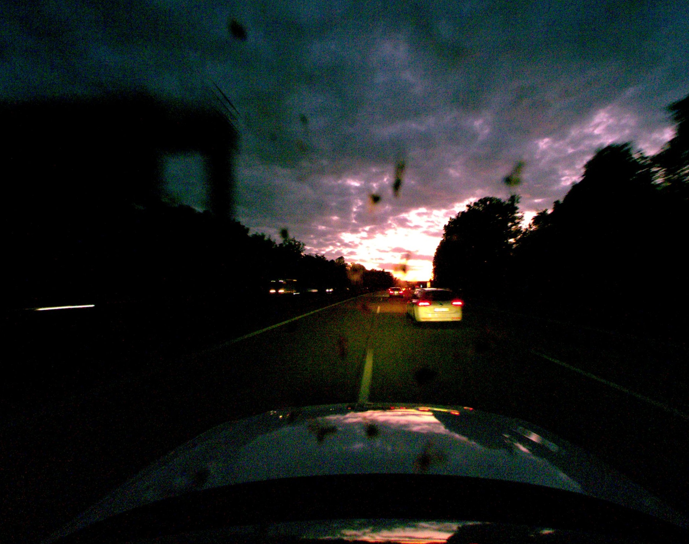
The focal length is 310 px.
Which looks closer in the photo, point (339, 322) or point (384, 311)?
point (339, 322)

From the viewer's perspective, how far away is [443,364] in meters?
5.74

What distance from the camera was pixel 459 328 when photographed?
1048 centimetres

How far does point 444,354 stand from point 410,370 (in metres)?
1.57

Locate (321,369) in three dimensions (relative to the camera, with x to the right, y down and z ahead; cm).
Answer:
(-44, 177, 575)

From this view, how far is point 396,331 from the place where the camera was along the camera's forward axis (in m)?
10.3

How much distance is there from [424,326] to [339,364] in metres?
5.20

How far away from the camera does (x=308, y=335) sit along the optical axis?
9.79 metres

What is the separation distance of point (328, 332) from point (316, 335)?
2.39 feet

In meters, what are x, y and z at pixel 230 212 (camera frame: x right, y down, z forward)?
(-4.58, -2.37, 13.01)

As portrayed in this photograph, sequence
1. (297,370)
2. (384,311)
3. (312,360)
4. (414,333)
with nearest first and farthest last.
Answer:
(297,370) → (312,360) → (414,333) → (384,311)

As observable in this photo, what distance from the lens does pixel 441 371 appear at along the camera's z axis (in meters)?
5.25

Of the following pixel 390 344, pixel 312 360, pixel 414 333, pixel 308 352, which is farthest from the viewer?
pixel 414 333

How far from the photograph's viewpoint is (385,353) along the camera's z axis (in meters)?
6.86

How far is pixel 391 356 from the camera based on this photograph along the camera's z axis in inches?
258

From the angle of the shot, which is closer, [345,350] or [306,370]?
[306,370]

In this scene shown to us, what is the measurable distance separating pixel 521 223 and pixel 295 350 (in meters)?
83.4

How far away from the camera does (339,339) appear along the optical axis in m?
8.97

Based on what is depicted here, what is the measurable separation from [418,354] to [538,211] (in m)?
79.3

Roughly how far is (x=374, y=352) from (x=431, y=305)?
3.67 metres

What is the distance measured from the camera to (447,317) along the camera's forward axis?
31.7 ft

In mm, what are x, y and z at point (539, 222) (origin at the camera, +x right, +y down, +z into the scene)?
(45063, -11334, 69617)
